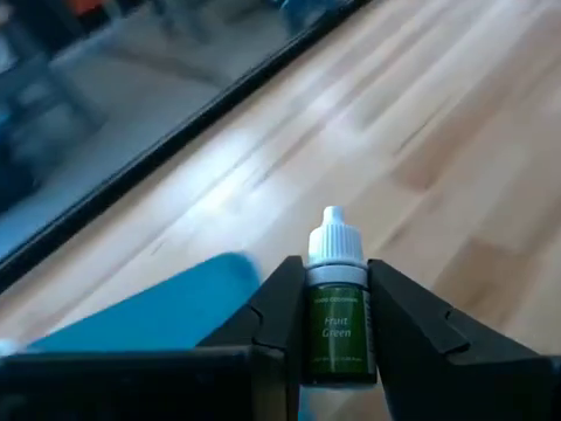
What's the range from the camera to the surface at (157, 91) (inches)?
~124.1 in
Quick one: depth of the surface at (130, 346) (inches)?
~8.9 in
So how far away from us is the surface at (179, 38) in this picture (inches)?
~136.9 in
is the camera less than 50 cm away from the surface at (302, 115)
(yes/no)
yes
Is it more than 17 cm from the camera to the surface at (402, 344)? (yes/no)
no
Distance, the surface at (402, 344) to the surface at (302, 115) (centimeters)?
~36.0 cm
